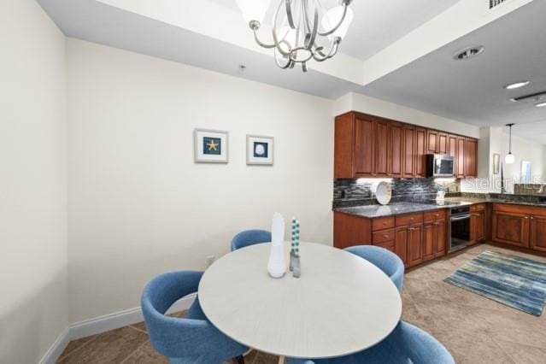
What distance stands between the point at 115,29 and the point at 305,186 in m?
2.49

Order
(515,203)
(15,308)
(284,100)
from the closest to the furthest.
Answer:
(15,308) → (284,100) → (515,203)

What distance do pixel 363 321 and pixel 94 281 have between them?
2.21 m

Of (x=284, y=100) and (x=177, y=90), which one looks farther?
(x=284, y=100)

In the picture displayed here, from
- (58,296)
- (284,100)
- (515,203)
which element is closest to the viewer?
(58,296)

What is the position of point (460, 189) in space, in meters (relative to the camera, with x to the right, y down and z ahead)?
(4.46, 0.17, 4.88)

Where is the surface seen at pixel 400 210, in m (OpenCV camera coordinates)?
(1.84, 0.41, 2.96)

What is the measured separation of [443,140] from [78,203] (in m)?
5.47

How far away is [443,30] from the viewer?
1797mm

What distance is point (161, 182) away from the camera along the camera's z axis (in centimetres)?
205

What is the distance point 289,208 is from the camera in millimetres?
2766

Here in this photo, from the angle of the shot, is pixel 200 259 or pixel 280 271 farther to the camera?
pixel 200 259

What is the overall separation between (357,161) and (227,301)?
252cm

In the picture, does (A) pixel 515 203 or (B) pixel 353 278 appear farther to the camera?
(A) pixel 515 203

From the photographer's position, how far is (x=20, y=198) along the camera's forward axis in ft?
4.14

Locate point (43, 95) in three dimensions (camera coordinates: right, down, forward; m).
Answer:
(-1.62, -0.61, 1.45)

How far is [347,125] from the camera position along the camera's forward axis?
294 centimetres

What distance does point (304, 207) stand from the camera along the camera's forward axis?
114 inches

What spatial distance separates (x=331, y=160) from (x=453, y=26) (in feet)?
5.98

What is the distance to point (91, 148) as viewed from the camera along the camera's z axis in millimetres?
1793

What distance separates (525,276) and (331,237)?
2665 millimetres

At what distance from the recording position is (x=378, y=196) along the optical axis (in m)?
3.52

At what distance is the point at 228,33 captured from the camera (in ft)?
5.95
